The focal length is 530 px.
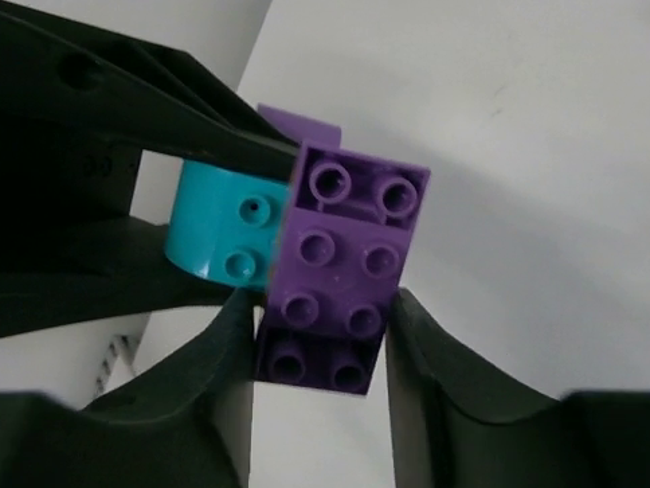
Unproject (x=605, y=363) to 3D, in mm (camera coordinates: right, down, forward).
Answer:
(151, 64, 287)

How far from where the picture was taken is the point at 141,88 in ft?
0.413

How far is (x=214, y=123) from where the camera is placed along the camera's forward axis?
0.448 feet

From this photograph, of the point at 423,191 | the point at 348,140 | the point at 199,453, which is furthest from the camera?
the point at 348,140

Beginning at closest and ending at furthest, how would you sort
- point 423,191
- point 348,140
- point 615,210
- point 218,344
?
1. point 218,344
2. point 423,191
3. point 615,210
4. point 348,140

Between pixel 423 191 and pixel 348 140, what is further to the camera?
pixel 348 140

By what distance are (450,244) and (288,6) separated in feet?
1.161

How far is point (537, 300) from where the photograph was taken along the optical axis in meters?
0.319

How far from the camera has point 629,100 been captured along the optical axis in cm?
29.7

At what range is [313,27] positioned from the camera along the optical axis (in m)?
0.529

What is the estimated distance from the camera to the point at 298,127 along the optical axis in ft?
0.589

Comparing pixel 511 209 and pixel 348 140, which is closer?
pixel 511 209

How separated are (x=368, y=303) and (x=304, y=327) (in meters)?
0.018

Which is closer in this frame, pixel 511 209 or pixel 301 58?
pixel 511 209

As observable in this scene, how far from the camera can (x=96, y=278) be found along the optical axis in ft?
0.450

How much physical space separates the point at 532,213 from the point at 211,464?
295mm

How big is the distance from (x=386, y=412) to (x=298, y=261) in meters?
0.288

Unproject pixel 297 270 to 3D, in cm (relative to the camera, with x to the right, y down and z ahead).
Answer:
(-0.7, 0.6, 13.2)

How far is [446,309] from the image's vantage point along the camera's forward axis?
36.5cm

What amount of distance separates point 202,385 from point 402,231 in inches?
2.57

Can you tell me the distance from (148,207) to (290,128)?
609 mm

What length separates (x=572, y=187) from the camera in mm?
314

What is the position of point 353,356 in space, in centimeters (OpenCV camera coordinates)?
(0.7, 2.9, 14.0)
